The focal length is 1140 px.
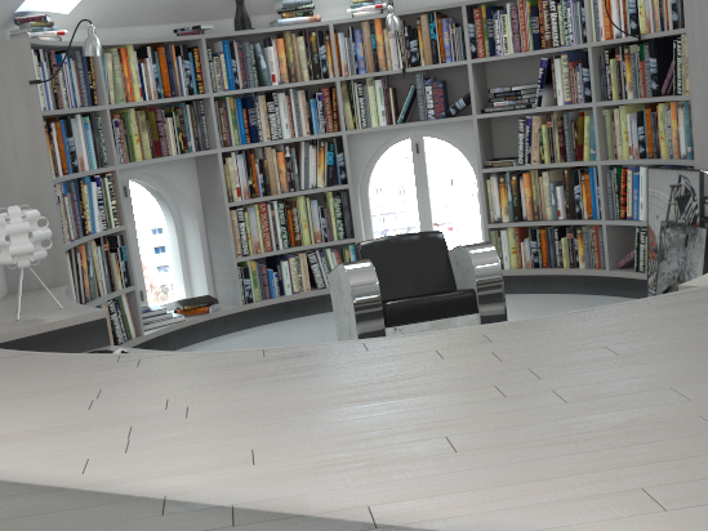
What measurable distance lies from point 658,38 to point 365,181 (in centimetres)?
242

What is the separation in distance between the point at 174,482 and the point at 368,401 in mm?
702

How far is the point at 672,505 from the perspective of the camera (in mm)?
2187

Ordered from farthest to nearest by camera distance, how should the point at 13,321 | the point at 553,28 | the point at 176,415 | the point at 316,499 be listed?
the point at 553,28
the point at 13,321
the point at 176,415
the point at 316,499

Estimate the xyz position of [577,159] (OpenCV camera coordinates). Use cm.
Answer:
(149, -71, 776)

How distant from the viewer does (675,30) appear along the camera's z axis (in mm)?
6725

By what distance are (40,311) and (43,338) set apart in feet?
1.36

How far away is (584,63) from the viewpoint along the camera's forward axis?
7566 millimetres

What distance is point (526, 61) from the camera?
8116mm

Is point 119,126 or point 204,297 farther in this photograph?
point 204,297

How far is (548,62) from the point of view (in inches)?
306

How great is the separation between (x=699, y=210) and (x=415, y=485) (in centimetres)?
465

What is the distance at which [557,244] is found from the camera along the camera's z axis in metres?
7.98

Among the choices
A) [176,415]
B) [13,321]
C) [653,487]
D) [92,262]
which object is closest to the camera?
[653,487]

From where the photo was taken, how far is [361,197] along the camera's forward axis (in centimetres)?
876

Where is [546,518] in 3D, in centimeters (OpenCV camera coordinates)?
(37, 49, 220)

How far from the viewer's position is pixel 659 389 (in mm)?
2963

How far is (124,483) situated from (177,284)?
15.7m

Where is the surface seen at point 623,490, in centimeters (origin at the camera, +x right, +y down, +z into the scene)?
(54, 45, 229)

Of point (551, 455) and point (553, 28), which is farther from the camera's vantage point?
point (553, 28)

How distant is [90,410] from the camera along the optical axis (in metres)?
3.45

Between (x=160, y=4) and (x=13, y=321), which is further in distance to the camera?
(x=160, y=4)

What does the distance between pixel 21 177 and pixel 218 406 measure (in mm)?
3392
